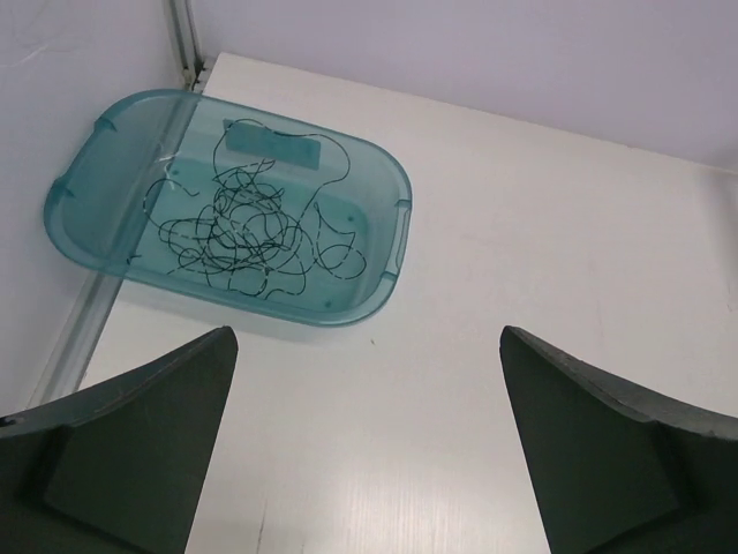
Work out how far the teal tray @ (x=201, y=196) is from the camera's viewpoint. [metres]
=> about 0.579m
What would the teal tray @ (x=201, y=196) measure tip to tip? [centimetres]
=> about 36.7cm
